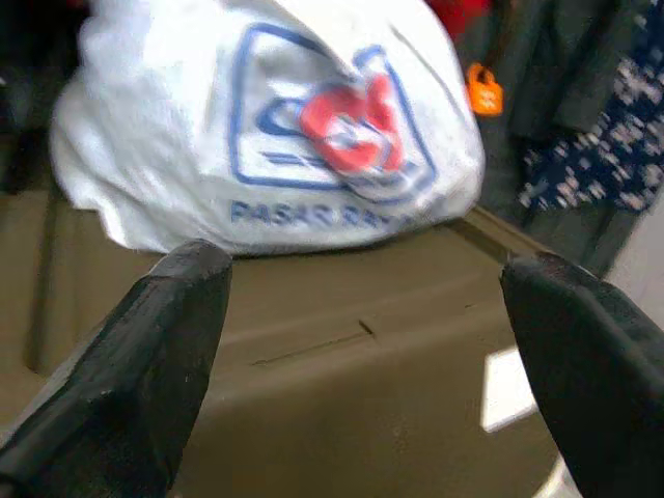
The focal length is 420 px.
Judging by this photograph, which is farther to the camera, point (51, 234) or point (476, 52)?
point (476, 52)

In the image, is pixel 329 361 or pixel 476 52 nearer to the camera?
pixel 329 361

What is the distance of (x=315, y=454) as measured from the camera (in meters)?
0.21

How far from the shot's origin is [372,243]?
0.35 meters

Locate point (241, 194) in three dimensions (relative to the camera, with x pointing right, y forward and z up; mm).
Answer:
(-57, 266, 32)

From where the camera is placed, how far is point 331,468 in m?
0.22

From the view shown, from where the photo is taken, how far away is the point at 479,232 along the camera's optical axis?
366 mm

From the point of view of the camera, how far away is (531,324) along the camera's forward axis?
8.7 cm

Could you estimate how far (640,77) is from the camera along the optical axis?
2.652 ft

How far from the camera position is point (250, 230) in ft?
0.92

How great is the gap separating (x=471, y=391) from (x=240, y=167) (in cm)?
20.2

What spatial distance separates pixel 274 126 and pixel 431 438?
217 mm

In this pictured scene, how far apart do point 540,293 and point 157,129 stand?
0.24 m

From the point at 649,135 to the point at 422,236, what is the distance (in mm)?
817

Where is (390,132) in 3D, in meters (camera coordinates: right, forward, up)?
(0.040, 0.282, 0.076)

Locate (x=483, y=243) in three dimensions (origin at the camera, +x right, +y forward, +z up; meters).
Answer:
(0.132, 0.359, 0.001)

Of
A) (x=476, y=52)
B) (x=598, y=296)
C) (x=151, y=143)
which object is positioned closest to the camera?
(x=598, y=296)

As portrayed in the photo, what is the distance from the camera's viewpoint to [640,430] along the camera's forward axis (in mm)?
59

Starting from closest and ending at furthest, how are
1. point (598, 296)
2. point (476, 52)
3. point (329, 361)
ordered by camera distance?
point (598, 296), point (329, 361), point (476, 52)

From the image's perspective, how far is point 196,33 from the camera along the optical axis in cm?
24.7

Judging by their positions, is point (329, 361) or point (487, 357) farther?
point (487, 357)

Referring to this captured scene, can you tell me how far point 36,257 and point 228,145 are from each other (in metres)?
0.14

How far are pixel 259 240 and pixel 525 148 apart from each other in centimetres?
73.4
